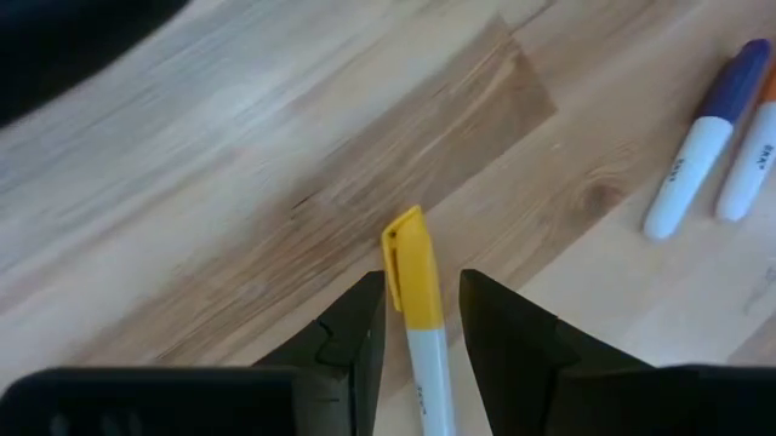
how far from the yellow marker near (408,250) are the gripper tips right now
(in centimetres) Round it. Just the number. 2
The orange-capped white marker near (753,164): how far in front of the fingers, along the direction the hand points (centimetres)? Round it. Just the number. 6
For alignment with the purple-capped marker near (734,89), would you move the gripper left or right? right
